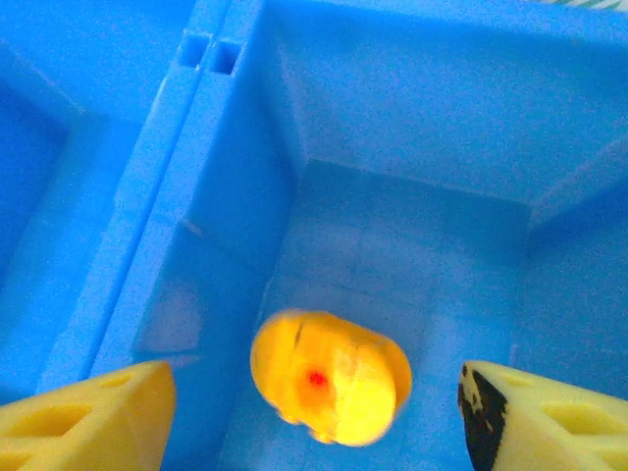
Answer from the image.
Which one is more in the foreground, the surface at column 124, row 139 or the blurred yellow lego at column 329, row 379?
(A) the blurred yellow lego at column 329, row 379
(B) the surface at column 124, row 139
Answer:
A
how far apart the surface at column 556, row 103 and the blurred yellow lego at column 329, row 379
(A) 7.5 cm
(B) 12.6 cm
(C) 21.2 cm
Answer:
B
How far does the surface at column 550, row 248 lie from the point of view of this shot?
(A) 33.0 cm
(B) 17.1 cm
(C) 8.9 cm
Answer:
B
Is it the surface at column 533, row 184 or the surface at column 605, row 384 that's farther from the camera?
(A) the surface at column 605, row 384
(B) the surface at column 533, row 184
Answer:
B
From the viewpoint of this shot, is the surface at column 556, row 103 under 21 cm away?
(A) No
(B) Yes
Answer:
B
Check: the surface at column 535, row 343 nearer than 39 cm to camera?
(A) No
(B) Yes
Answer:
B
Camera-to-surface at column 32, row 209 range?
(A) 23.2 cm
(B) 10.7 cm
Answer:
A
